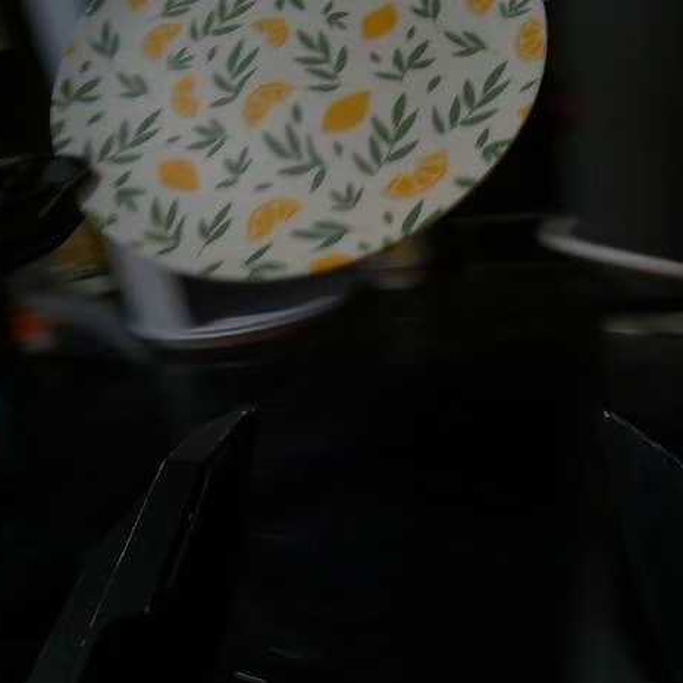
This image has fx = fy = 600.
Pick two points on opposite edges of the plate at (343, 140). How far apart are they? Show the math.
True span ≈ 21.2 cm
Opposite edges: (53, 140), (511, 140)
Span in the image = 511 - 53 = 458 px
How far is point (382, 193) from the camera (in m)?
0.241
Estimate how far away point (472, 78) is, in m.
0.252
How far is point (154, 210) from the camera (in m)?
0.267
